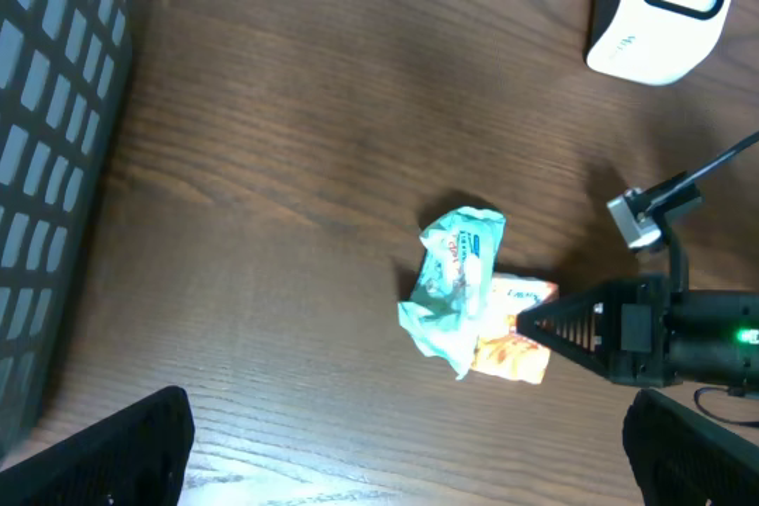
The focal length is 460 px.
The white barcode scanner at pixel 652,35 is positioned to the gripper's right.
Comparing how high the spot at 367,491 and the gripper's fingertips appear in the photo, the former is lower.
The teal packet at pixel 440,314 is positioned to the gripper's right.
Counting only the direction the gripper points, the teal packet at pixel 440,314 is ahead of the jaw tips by 19cm.
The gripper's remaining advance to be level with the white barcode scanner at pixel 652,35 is 32cm.
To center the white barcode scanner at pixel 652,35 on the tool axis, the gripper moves 19cm right and 7cm up.
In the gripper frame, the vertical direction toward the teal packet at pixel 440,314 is down.
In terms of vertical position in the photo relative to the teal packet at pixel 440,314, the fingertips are further down.
